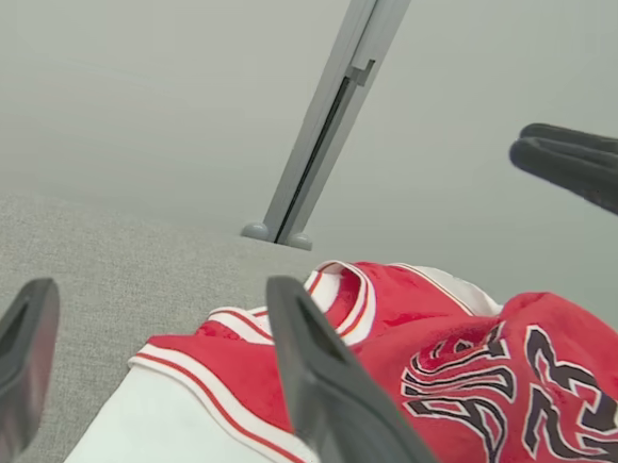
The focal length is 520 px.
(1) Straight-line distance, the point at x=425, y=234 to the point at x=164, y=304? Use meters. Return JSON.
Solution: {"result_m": 0.641}
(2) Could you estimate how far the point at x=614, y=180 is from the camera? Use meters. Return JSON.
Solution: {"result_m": 0.189}
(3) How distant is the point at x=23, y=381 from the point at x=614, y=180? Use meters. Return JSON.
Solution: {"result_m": 0.183}
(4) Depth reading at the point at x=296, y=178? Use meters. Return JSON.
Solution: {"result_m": 0.803}
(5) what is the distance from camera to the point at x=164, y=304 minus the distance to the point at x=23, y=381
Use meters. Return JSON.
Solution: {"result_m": 0.240}
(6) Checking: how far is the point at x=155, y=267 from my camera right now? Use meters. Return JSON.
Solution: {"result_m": 0.353}
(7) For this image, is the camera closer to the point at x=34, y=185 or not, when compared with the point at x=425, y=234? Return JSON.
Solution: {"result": true}
